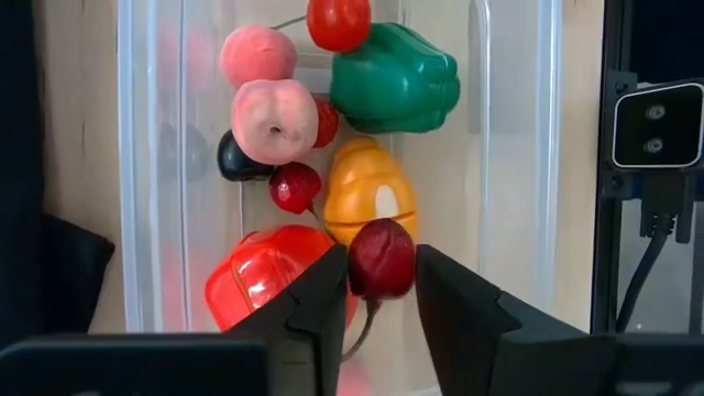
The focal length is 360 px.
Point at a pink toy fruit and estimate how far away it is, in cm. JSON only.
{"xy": [275, 110], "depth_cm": 12.4}
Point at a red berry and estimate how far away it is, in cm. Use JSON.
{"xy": [294, 182], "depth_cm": 15.3}
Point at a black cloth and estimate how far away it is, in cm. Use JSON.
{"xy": [55, 256], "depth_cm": 13.8}
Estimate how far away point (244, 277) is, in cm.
12.0
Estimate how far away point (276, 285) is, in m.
0.119
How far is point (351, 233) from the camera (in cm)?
15.2
